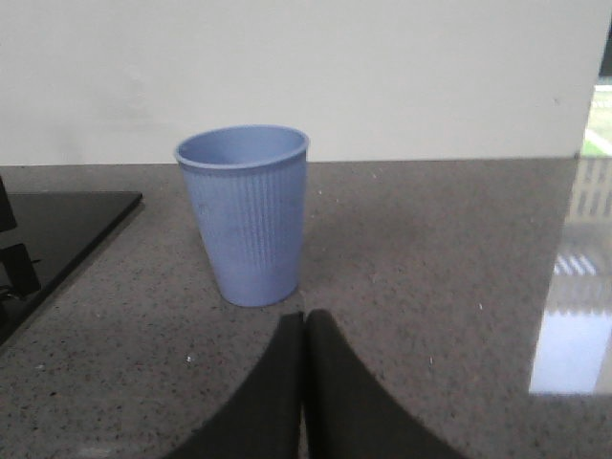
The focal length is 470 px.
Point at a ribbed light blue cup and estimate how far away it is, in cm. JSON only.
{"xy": [243, 171], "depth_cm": 25.0}
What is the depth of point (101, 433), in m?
0.232
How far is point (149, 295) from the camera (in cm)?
33.2
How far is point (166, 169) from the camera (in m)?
0.553
